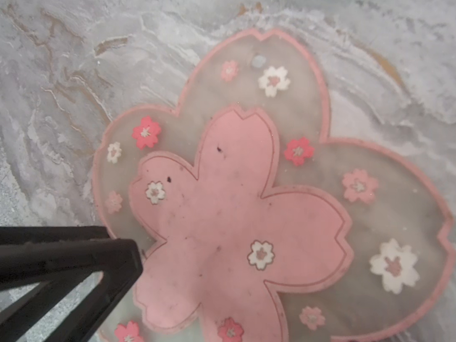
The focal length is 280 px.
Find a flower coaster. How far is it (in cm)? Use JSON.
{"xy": [289, 228], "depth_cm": 10.5}
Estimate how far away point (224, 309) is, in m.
0.115
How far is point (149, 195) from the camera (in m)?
0.132
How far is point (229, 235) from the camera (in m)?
0.115
